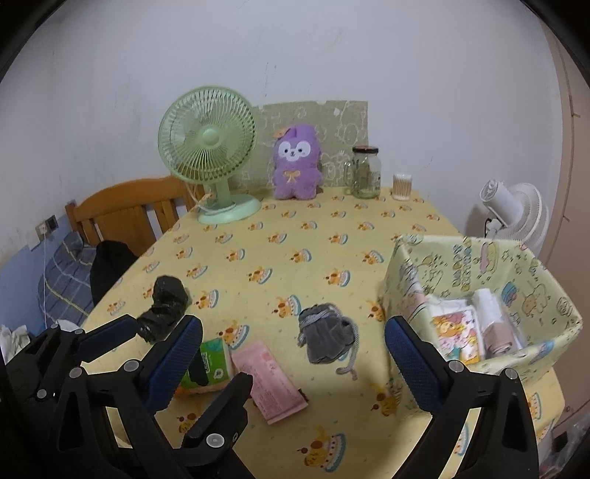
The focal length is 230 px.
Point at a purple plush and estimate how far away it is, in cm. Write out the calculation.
Location: (297, 168)
Edges: (273, 162), (319, 162)
Span in the image = 319 - 273 = 46 px
Actual span ≈ 12.8 cm
Depth = focal length × actual span / span in the image = 230 × 12.8 / 46 = 64.0 cm
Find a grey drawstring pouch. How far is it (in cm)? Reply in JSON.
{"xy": [326, 337], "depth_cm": 20.5}
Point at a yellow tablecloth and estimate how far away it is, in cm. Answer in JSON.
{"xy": [295, 236], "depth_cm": 44.6}
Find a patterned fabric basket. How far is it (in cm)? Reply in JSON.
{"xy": [487, 265], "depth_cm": 20.3}
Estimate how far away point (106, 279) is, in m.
0.628
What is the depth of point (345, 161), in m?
0.661
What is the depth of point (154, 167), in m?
0.702
